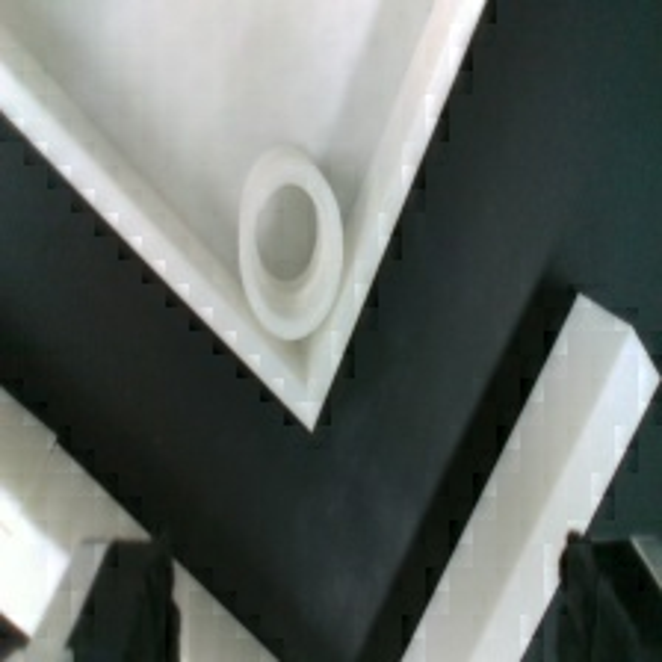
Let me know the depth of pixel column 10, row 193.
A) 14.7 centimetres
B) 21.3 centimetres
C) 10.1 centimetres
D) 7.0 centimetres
A
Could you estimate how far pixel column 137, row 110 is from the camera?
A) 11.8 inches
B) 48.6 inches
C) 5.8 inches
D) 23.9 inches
C
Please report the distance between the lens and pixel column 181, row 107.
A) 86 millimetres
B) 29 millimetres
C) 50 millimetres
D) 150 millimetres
D
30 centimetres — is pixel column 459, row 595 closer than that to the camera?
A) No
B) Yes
B
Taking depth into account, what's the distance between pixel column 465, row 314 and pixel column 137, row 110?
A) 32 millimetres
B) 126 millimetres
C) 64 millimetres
B
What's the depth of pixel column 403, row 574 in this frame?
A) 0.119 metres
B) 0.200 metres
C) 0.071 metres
B
